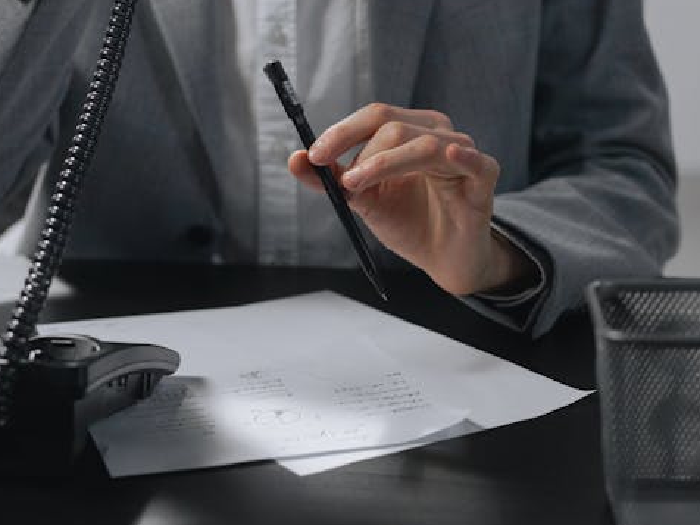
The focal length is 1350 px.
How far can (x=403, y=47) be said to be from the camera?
1.18m

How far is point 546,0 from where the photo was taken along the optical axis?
123 cm

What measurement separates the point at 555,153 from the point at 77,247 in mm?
446

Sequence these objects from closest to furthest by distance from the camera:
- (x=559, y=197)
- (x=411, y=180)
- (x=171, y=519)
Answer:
(x=171, y=519) < (x=411, y=180) < (x=559, y=197)

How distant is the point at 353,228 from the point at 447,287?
10 cm

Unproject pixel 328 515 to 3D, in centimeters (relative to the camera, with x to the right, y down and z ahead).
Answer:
(-1, 12, 64)

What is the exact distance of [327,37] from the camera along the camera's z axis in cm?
122

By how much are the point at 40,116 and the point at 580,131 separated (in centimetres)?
48

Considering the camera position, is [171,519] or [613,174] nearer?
[171,519]

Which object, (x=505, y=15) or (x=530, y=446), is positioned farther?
(x=505, y=15)

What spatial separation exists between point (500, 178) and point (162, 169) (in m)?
0.31

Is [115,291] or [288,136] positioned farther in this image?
[288,136]

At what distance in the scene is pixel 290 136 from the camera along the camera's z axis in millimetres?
1199

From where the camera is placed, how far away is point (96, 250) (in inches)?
48.0

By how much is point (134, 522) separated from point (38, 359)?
0.10 metres

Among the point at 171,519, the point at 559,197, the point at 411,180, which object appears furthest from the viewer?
the point at 559,197

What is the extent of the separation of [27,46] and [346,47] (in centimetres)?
30

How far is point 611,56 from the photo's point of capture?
3.94ft

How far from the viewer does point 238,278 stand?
105 centimetres

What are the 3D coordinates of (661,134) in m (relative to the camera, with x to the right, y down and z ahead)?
(0.27, -0.11, 1.18)

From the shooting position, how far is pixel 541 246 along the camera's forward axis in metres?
0.94

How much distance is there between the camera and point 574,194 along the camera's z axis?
42.1 inches

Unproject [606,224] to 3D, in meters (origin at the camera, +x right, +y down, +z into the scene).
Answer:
(0.20, -0.03, 1.06)
